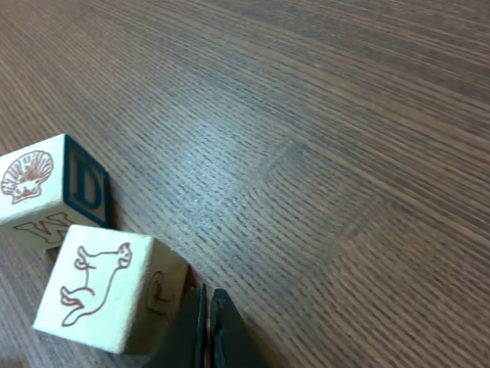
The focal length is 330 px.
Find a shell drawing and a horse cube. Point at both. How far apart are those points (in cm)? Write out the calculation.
Shell drawing: pixel (29, 172), depth ≈ 11.5 cm
Horse cube: pixel (110, 301), depth ≈ 8.6 cm
Difference in the image plane ≈ 5.1 cm
Depth difference = 11.5 − 8.6 = 2.9 cm
Distance = √(difference in the image plane² + depth difference²) = √(5.1² + 2.9²) = 5.9 cm
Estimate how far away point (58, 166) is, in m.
0.112
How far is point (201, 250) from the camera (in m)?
0.117
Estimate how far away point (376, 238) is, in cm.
10.3
